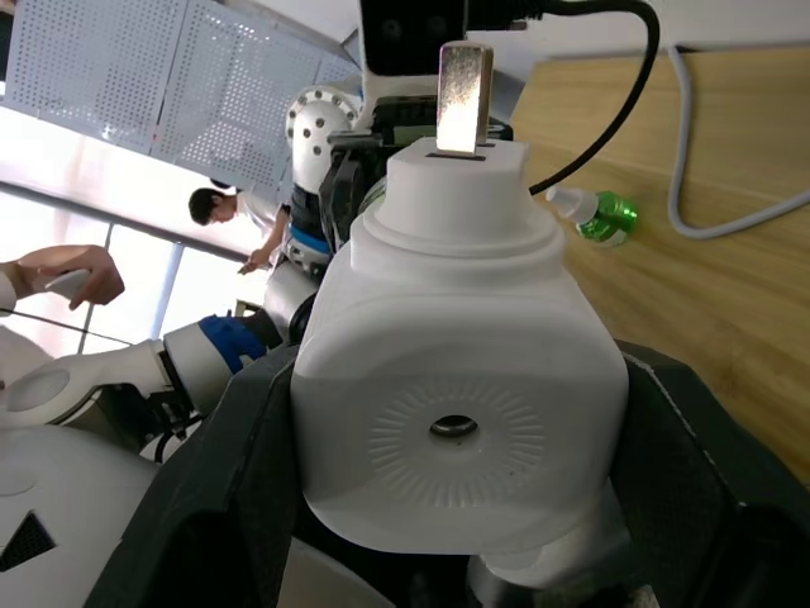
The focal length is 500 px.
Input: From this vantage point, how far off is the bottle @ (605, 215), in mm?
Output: 414
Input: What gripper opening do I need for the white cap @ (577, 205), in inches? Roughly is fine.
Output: 1
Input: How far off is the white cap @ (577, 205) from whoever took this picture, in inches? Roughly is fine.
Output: 16
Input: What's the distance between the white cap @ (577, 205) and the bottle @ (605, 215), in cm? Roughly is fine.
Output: 3
